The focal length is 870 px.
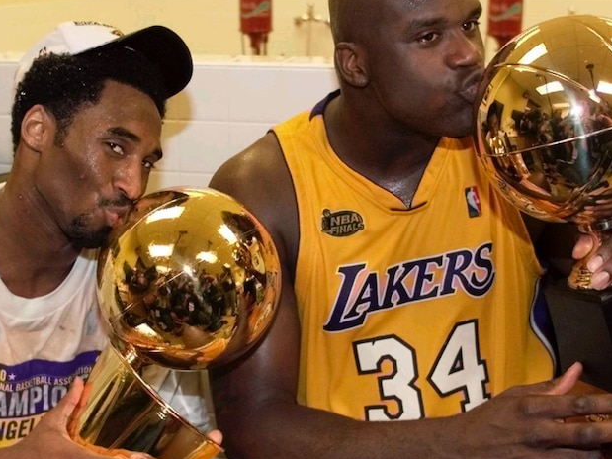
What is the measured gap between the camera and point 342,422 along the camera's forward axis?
1.13 meters

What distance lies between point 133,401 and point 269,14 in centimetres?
169

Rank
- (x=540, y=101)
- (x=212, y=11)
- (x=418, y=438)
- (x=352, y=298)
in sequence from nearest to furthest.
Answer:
(x=540, y=101) < (x=418, y=438) < (x=352, y=298) < (x=212, y=11)

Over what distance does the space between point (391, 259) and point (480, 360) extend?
0.21 m

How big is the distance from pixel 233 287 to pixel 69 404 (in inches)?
9.2

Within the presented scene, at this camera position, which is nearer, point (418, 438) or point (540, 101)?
point (540, 101)

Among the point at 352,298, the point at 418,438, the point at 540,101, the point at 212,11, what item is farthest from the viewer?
the point at 212,11

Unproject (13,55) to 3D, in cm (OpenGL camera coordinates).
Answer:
(-60, 36, -178)

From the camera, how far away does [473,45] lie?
3.70 ft

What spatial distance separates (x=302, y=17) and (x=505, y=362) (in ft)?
8.24

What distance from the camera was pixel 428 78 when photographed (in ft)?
3.69

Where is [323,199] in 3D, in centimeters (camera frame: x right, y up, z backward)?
(3, 4, -125)

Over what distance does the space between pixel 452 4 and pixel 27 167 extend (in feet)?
2.02

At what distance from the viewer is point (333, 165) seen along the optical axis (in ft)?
4.17

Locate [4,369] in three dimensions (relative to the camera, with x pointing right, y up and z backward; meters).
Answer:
(-0.41, -0.19, -1.19)

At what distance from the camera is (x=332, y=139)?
51.1 inches

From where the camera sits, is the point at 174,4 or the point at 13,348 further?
the point at 174,4

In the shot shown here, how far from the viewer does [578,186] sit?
0.90m

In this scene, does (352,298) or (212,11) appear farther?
(212,11)

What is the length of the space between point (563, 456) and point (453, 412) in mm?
332

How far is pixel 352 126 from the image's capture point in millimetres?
1277

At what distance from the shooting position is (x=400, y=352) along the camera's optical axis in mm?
1266

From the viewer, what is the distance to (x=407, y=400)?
1.26 m
